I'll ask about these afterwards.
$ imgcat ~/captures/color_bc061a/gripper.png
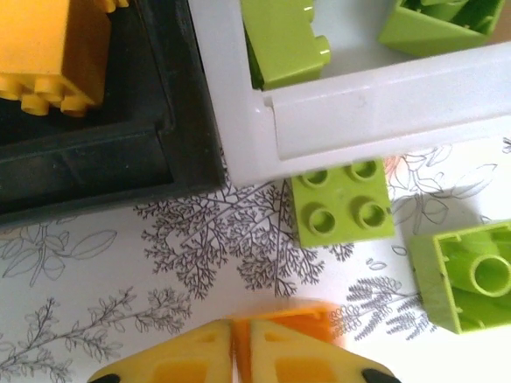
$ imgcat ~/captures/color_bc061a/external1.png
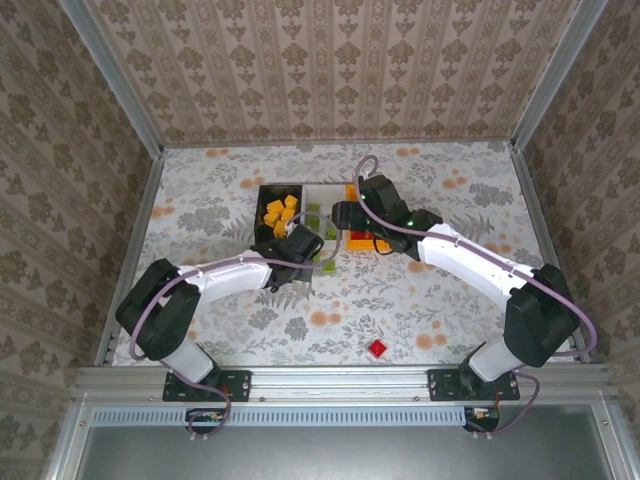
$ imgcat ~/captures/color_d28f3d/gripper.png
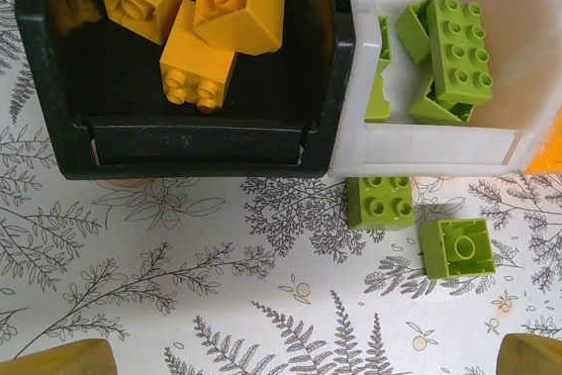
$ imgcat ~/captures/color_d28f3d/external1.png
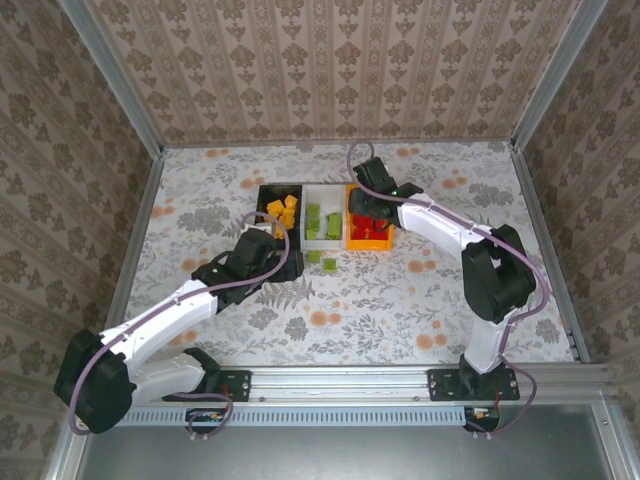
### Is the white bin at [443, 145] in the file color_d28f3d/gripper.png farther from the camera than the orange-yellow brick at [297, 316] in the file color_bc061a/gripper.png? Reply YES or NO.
YES

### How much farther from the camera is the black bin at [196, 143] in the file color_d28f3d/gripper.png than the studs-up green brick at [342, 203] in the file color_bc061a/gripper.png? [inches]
2.3

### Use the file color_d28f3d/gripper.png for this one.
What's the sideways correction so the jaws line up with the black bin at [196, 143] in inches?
left by 1.9

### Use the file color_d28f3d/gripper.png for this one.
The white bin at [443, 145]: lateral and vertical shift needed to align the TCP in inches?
right by 2.9, up by 0.6

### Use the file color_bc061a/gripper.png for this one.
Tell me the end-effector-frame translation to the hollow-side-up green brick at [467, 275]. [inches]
right by 2.9, up by 0.2, forward by 0.7

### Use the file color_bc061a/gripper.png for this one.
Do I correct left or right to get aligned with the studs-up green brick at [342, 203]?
right

